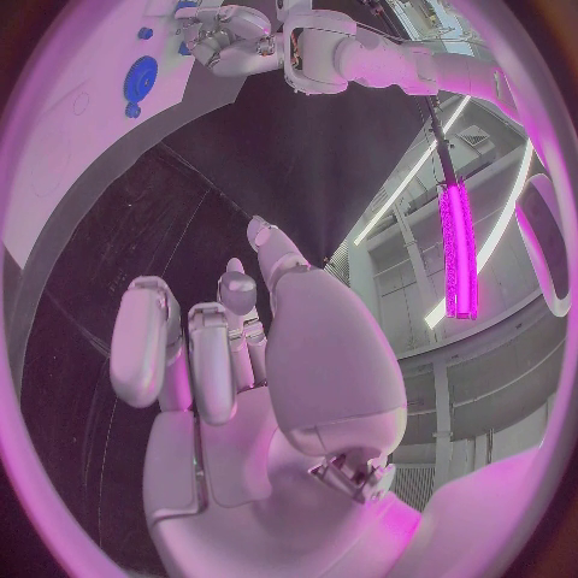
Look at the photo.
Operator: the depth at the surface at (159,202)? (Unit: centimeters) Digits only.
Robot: 59.6
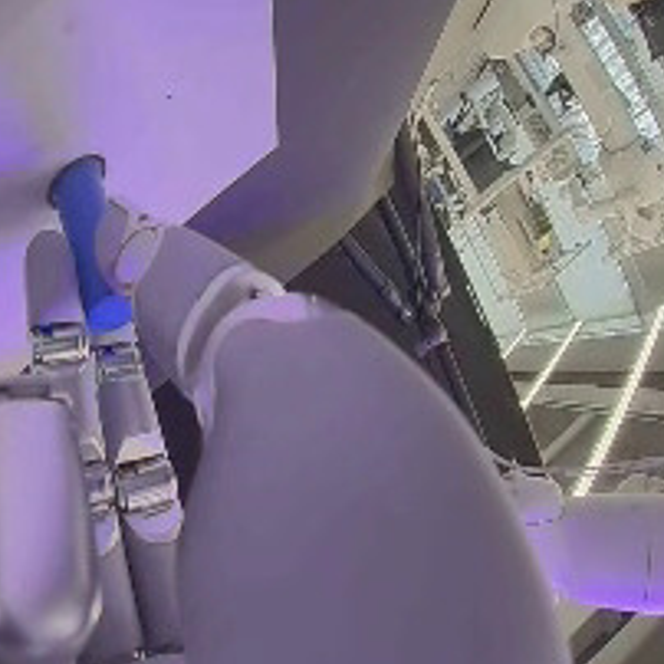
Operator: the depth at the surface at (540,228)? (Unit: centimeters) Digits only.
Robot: 377.8
